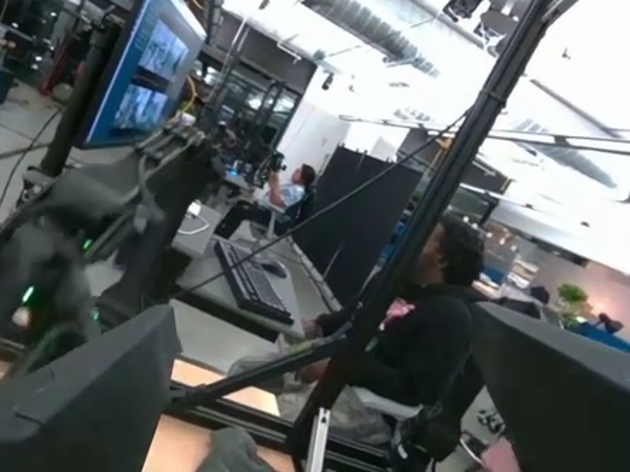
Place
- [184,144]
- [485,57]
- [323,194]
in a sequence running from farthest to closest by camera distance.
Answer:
1. [323,194]
2. [485,57]
3. [184,144]

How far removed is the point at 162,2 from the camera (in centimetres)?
105.3

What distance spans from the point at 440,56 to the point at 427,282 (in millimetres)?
3641

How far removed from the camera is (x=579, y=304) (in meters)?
4.527

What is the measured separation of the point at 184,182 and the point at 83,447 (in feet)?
1.833

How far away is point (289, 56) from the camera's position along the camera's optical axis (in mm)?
5347

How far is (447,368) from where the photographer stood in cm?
147.3

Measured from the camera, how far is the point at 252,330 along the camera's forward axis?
46.40 inches

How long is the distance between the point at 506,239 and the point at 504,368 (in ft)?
18.544

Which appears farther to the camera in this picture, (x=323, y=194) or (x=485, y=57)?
(x=323, y=194)

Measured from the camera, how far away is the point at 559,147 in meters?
4.408

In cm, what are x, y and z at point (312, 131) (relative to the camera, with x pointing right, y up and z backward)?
(-4.4, 123.5, -547.1)

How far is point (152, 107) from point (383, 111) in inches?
170.32

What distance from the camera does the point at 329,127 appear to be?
5.463 m

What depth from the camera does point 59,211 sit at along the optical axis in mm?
383

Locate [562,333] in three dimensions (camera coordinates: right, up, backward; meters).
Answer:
(0.046, -0.018, -0.089)

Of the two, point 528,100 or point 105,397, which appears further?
point 528,100

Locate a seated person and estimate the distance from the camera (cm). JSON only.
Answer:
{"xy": [421, 331], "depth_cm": 153.5}
